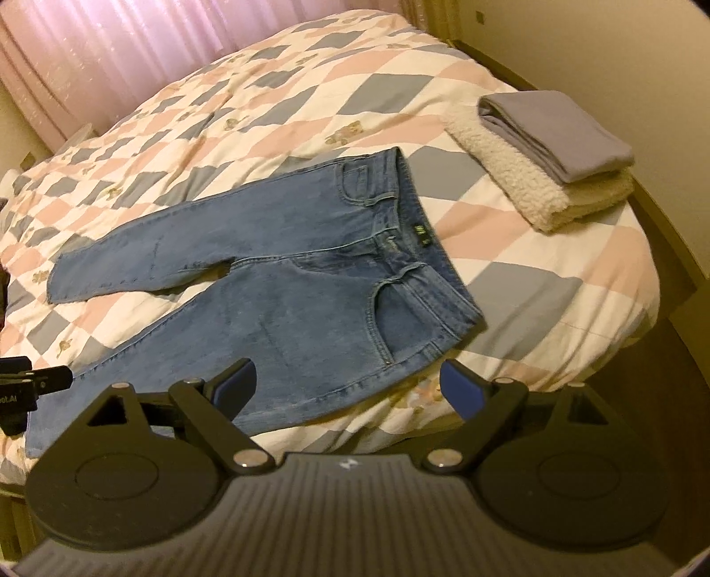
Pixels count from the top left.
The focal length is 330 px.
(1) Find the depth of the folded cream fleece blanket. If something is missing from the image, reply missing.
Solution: Approx. 15.9 inches
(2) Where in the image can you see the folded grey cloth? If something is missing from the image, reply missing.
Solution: (554, 129)
